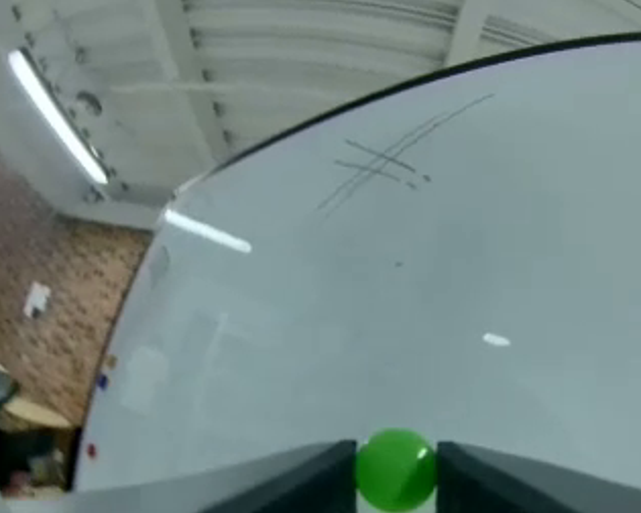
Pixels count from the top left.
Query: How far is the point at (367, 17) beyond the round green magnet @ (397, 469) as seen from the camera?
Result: Estimated 125cm.
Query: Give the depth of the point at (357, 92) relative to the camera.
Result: Roughly 173cm from the viewpoint.
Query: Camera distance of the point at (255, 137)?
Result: About 232cm.
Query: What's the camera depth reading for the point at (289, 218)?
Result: I'd estimate 37cm.
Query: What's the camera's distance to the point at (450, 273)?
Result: The depth is 20cm.
